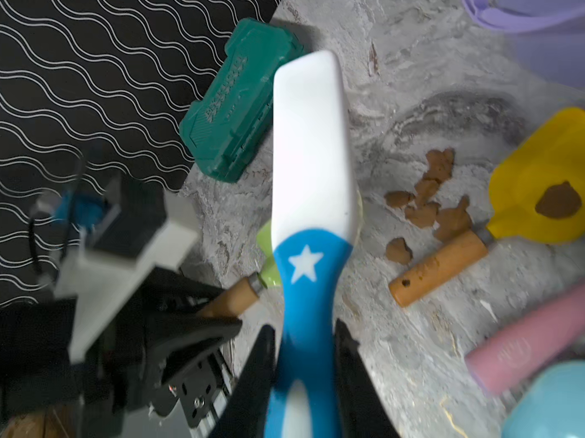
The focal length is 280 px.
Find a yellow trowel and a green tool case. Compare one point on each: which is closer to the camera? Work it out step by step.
Yellow trowel: pixel (575, 162), depth ≈ 20.3 cm
Green tool case: pixel (240, 110), depth ≈ 42.4 cm
Depths: 20.3 < 42.4
Closer: yellow trowel
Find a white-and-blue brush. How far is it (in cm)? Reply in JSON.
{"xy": [311, 154], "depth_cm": 11.2}
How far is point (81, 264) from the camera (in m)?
0.137
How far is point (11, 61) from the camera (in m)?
0.406
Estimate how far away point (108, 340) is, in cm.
16.0
